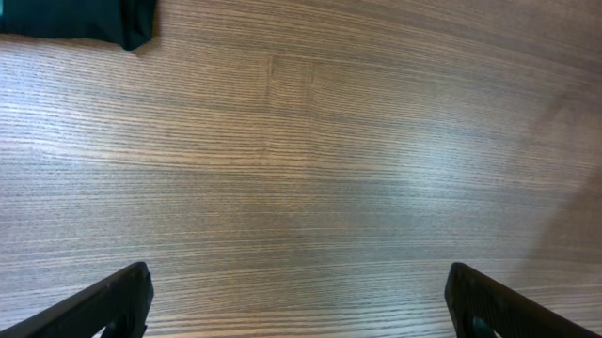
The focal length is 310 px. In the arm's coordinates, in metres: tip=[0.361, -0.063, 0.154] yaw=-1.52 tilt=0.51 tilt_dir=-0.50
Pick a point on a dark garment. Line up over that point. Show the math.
Dark garment: at (114, 22)
Going straight down, the gripper lands at: (243, 205)
Gap right in the image ≈ -0.088 m
Gap up in the image ≈ 0.128 m
Image right, in the arm's axes = (cos(yaw), sin(yaw)) = (cos(-1.52), sin(-1.52)) = (0.051, -0.999)
Image up, in the arm's axes = (-sin(yaw), cos(yaw)) = (0.999, 0.051)
Move = gap right × image right + gap up × image up = -0.088 × (0.051, -0.999) + 0.128 × (0.999, 0.051) = (0.123, 0.094) m
Goal = tip + move = (0.361, -0.063) + (0.123, 0.094) = (0.484, 0.031) m
Length of the move = √(0.123² + 0.094²) = 0.155 m
Lined up already (within 0.02 m)? 0.155 ≥ 0.02, so no
